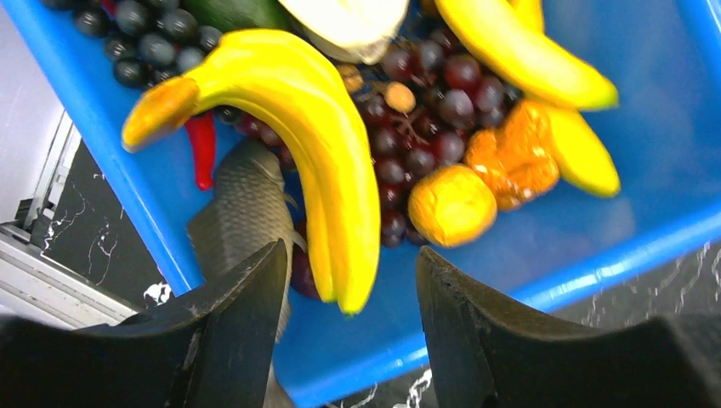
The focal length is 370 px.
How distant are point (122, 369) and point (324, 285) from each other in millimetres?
187

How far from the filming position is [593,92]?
218 mm

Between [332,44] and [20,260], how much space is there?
14.63 inches

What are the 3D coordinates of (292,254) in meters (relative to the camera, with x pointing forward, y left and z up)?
(0.262, 0.043, -0.034)

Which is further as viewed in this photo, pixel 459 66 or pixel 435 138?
pixel 435 138

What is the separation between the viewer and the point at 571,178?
238 mm

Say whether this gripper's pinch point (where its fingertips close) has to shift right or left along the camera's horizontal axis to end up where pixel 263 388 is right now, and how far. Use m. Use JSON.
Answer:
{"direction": "left", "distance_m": 0.028}

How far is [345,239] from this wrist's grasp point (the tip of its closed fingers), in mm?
62

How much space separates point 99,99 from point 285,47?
0.103 m

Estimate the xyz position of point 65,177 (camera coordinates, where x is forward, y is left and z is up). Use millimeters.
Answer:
(336, 267, 28)

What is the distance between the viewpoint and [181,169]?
228 millimetres

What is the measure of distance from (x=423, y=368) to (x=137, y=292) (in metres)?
0.279

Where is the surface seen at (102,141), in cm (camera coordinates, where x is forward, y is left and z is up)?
(19.2, 13.3, 3.5)

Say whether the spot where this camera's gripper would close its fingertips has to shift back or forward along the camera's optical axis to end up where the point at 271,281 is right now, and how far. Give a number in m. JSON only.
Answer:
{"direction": "back", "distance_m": 0.021}

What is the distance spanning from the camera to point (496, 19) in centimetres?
21.0

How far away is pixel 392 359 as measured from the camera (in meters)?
0.199

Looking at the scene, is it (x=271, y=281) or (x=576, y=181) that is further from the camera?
(x=576, y=181)

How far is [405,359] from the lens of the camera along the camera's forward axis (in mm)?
198

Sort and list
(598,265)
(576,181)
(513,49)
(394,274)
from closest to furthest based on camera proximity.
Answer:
(598,265) < (513,49) < (576,181) < (394,274)

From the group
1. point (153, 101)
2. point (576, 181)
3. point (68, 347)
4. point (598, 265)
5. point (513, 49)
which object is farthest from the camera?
point (576, 181)

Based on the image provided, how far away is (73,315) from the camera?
361 millimetres

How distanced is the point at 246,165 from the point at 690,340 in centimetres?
23.9

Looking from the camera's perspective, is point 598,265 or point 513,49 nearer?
point 598,265

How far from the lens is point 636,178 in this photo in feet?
0.720

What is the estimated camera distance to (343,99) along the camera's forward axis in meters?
0.201

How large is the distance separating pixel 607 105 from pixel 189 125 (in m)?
0.269

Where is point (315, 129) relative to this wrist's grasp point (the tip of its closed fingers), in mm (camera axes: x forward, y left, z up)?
(54, 19, 62)
